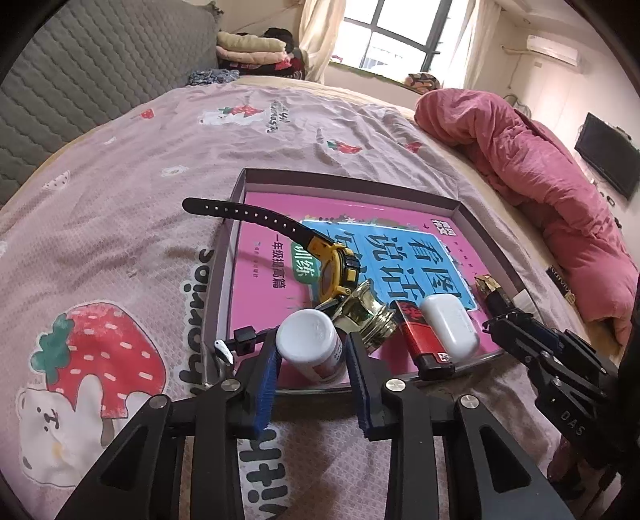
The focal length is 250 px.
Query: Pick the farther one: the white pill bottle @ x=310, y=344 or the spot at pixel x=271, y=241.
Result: the spot at pixel x=271, y=241
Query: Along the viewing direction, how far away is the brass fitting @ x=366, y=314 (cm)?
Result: roughly 13.6 cm
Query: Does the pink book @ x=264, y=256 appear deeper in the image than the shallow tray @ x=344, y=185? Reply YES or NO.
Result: NO
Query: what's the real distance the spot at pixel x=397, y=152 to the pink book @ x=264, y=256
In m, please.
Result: roughly 0.468 m
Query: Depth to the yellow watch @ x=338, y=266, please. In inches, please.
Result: roughly 6.0 in
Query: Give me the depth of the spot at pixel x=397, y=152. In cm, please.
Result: roughly 50.4 cm
